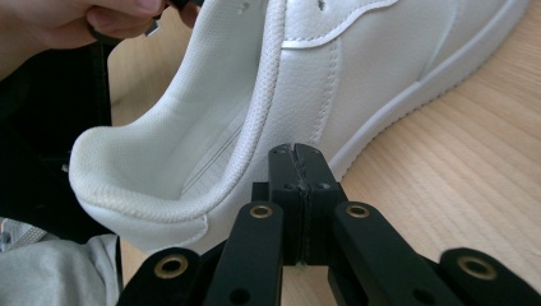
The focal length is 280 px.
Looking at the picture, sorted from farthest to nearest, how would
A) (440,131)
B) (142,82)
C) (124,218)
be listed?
(142,82) → (440,131) → (124,218)

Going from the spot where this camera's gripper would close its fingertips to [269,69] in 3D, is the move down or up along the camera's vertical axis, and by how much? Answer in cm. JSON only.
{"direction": "up", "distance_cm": 4.0}

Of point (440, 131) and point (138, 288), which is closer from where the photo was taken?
point (138, 288)

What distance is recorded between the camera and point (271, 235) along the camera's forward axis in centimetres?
6.3

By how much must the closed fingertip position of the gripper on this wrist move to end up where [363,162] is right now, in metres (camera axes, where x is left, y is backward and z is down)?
(-0.045, -0.047, -0.001)

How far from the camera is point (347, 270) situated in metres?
0.070

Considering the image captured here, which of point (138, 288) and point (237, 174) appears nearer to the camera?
point (138, 288)

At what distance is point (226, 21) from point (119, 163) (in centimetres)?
8.2

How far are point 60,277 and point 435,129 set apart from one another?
0.278 meters

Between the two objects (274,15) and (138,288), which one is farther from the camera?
(274,15)

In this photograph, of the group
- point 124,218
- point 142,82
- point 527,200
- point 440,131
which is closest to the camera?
point 124,218

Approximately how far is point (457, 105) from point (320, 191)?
0.409 feet

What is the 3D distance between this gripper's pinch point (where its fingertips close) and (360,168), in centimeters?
6.3

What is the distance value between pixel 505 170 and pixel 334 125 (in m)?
0.084

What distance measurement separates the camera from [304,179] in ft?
0.276

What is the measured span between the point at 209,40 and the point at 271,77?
0.048 meters

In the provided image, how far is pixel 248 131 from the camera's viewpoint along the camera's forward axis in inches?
4.05

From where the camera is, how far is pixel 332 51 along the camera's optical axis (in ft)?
0.385

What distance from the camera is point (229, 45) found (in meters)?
0.142

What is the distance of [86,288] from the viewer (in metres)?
0.205

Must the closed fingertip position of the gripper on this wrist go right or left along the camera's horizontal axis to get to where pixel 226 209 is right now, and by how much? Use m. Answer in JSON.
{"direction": "left", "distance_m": 0.026}

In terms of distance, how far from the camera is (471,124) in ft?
0.478

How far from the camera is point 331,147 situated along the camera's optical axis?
5.34 inches

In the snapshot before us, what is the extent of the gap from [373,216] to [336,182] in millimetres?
15

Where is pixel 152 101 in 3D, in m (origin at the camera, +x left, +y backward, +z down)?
(0.119, -0.279, -0.052)

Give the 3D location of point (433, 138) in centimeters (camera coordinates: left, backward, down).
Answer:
(-8.9, -15.0, -0.8)

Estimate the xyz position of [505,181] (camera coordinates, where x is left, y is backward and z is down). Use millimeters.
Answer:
(-109, -127, 13)
